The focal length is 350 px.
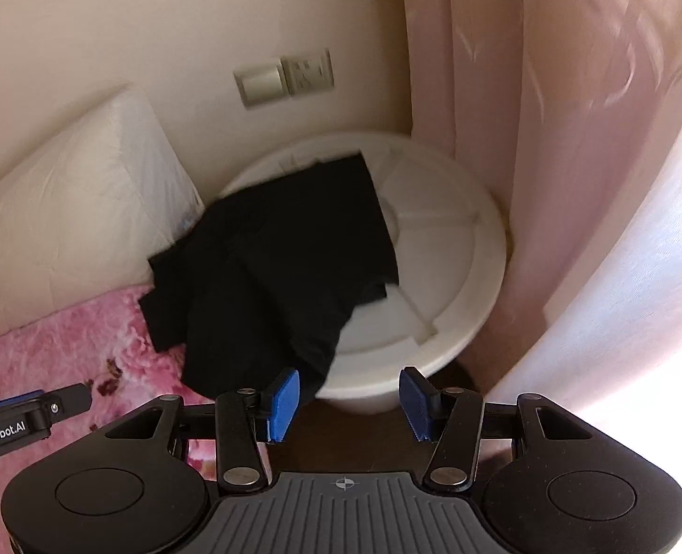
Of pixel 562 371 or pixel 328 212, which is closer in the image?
pixel 562 371

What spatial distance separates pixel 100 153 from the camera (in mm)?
430

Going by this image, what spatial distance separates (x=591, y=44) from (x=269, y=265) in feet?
1.341

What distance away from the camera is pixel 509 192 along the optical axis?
44.0cm

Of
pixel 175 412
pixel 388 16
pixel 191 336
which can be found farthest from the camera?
pixel 388 16

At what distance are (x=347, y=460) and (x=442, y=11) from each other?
0.945 meters

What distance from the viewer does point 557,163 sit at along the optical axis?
0.935 feet

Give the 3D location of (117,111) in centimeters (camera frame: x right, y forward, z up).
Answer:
(-35.4, 43.6, 26.9)

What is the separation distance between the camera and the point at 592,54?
0.617ft

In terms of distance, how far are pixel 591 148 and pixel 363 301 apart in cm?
29.7

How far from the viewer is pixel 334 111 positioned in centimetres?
64.6

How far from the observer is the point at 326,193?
53.4 cm

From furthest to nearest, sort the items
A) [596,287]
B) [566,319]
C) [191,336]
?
[191,336] > [566,319] > [596,287]

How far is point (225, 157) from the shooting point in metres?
0.676

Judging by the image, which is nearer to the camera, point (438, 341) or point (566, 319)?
point (566, 319)

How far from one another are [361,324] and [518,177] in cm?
26.7

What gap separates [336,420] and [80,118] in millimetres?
904

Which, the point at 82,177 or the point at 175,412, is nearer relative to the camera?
the point at 175,412

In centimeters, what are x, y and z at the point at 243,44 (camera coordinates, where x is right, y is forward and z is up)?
(-16.6, 49.3, 39.8)

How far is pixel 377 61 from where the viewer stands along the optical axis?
569 millimetres

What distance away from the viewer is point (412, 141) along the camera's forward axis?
620mm

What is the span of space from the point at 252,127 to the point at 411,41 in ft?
1.122

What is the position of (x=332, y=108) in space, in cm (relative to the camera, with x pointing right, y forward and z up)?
(-1.7, 63.7, 33.1)
